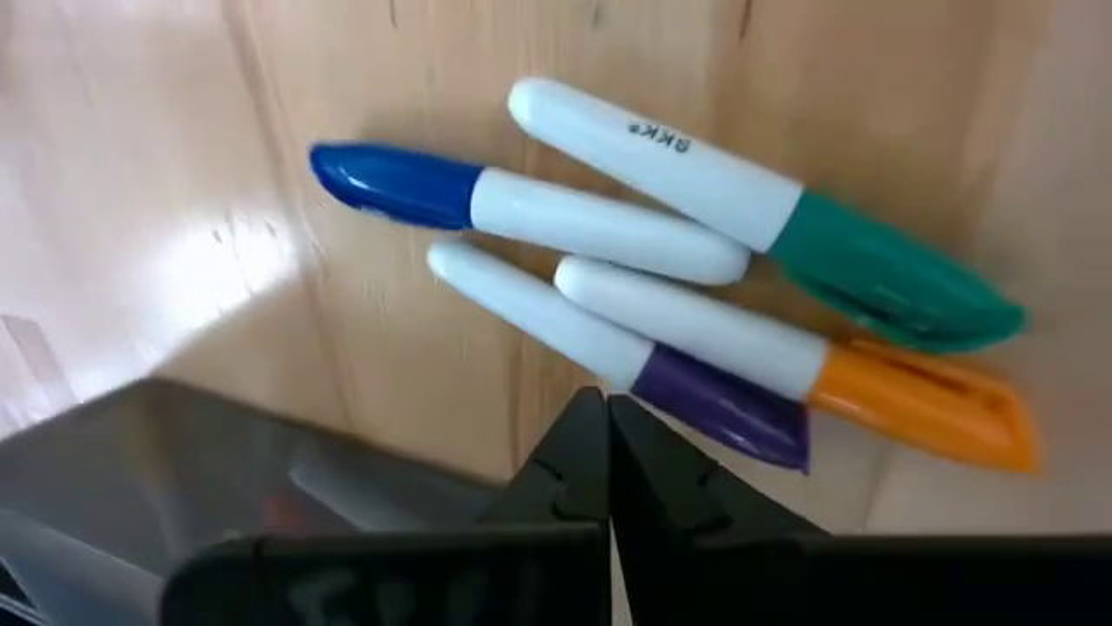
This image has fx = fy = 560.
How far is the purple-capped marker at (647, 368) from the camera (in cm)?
11.3
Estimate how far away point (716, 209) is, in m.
0.092
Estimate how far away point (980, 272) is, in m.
0.091
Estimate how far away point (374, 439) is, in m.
0.168
